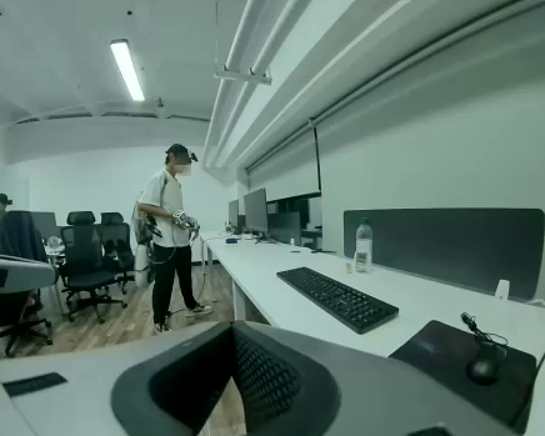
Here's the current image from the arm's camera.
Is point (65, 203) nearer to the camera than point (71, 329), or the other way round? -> point (71, 329)
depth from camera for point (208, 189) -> 12.1 ft
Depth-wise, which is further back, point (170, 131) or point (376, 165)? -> point (170, 131)
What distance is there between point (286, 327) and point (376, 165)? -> 3.5 ft
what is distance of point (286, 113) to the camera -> 5.1 ft
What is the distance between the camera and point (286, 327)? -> 1.3 ft
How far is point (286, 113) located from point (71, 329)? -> 9.3 ft
